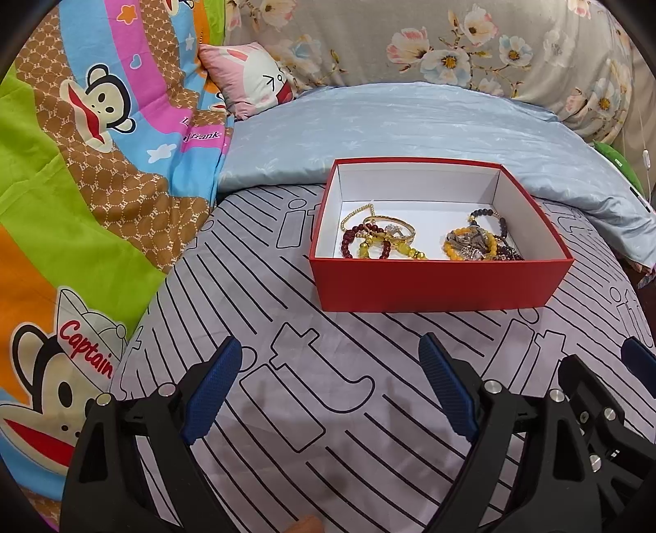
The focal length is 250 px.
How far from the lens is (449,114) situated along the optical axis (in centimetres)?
54.4

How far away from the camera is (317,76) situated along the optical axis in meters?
0.862

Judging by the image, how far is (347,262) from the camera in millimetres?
171

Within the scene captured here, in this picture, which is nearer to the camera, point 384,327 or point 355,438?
point 355,438

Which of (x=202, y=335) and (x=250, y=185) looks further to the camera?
(x=250, y=185)

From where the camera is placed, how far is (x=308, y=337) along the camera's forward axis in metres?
0.205

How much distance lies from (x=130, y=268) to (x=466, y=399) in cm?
37.2

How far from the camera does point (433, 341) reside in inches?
3.96

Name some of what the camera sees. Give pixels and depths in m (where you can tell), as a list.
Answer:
- pink rabbit pillow [250, 78]: 0.664 m
- light blue quilt [410, 127]: 0.459 m
- colourful monkey-print blanket [82, 164]
- red box [439, 283]: 0.174 m

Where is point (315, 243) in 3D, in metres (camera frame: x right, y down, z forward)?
(-0.009, -0.017, 0.192)

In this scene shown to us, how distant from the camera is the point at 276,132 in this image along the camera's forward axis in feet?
1.708

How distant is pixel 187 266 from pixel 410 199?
1.006ft

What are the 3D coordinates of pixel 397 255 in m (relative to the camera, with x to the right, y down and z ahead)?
(0.072, -0.011, 0.256)

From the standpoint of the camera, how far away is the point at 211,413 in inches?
2.92

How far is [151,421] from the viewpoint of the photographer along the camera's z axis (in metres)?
0.050

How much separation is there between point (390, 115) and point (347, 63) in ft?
1.758

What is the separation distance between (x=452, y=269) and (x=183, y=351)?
24.2 cm

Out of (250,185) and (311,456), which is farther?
(250,185)
